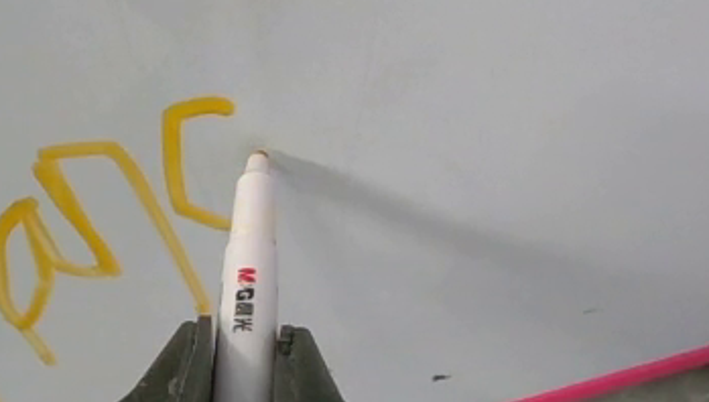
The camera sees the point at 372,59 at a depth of 0.176m.
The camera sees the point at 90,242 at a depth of 0.196m.
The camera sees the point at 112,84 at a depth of 0.172m.
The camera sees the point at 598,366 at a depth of 0.243m.
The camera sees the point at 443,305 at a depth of 0.221m.
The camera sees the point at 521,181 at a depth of 0.199m.
